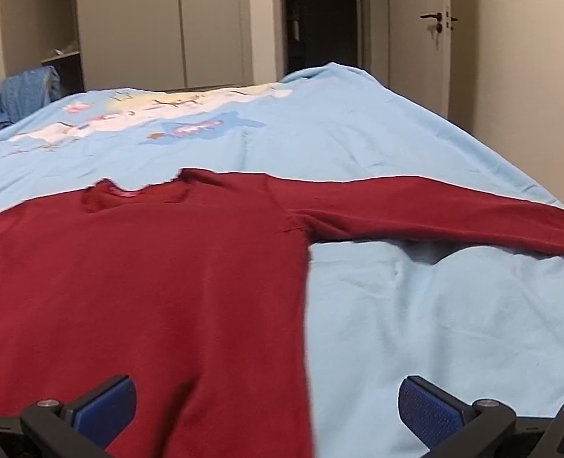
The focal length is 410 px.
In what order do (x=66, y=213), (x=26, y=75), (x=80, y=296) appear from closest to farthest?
(x=80, y=296)
(x=66, y=213)
(x=26, y=75)

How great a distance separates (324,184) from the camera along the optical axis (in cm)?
50.6

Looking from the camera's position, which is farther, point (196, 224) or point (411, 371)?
point (196, 224)

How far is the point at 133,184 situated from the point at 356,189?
32.7 centimetres

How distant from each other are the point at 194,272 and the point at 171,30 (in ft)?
9.293

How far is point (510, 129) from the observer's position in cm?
194.5

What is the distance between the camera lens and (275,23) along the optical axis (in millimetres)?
2655

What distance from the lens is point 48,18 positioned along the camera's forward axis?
2.717 m

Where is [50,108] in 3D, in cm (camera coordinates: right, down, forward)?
(-97.5, -54.0, 149.3)

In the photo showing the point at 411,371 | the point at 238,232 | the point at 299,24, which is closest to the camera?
the point at 411,371

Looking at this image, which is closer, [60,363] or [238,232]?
[60,363]

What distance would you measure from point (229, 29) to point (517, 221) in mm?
2743

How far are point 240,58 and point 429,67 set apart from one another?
1.321m

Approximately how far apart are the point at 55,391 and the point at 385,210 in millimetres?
341

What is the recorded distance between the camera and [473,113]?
2344 mm

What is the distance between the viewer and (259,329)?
26.7cm

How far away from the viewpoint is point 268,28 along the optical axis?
2.667m

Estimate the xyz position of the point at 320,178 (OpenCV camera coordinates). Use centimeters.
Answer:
(5.1, -6.8, 53.9)

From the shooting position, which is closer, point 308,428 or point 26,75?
point 308,428

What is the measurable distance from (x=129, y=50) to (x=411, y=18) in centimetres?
196.7

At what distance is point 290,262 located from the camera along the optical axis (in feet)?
1.119

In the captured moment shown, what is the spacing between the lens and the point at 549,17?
1405 millimetres

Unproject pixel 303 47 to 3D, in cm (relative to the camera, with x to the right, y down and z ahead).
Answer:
(24.0, -194.5, 406.3)
